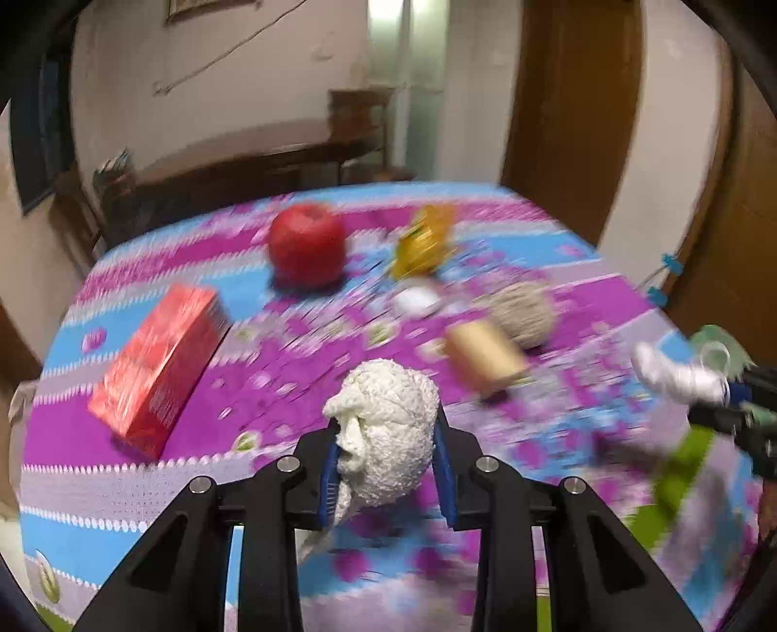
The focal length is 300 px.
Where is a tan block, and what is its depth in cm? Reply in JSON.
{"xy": [486, 360], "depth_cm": 17.7}
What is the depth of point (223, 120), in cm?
128.6
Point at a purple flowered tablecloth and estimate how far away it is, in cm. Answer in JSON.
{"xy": [272, 341], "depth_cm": 21.2}
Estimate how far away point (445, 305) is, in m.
0.25
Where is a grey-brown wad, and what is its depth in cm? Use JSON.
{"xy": [527, 314], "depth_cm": 20.3}
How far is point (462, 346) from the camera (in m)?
0.19
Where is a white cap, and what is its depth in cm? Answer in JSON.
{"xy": [415, 299], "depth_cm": 25.0}
